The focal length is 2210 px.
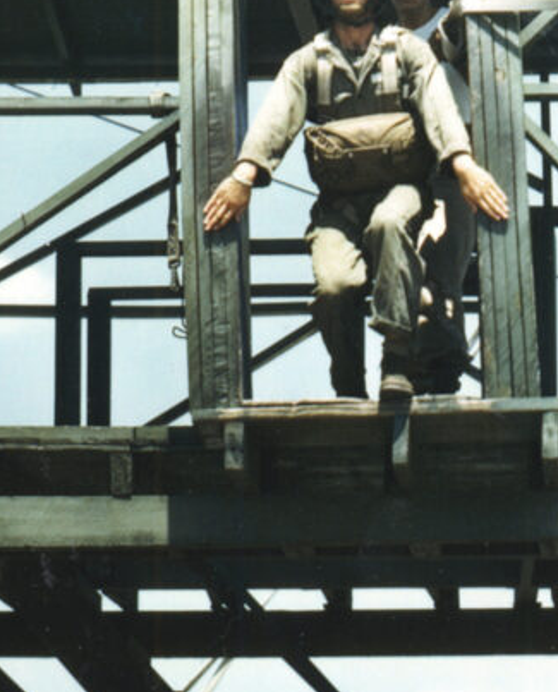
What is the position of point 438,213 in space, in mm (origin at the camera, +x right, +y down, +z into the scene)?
(719, -595, 9954)

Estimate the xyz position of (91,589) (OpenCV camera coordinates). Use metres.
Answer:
(-1.13, 1.47, 13.30)

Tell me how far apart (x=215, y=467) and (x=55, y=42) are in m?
4.70

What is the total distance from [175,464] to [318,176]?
155 cm

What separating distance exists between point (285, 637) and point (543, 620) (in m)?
1.58

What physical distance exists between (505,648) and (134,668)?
2.65m

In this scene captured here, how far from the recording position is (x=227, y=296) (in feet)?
32.7

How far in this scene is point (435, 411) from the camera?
9.57m

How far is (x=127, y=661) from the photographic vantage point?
11.9 metres

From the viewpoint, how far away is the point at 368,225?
994 centimetres

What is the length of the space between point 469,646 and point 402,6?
426cm

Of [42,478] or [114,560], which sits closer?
[42,478]

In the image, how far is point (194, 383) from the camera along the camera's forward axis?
9911 millimetres

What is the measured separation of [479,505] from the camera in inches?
406

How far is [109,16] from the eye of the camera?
14192 millimetres

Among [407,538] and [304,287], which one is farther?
[304,287]

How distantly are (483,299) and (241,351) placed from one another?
3.70ft

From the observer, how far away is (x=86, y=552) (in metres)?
11.4

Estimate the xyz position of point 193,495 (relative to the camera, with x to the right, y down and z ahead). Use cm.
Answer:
(-40, 70, 1041)

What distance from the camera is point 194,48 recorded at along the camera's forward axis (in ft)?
34.2

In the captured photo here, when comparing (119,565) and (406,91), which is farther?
(119,565)
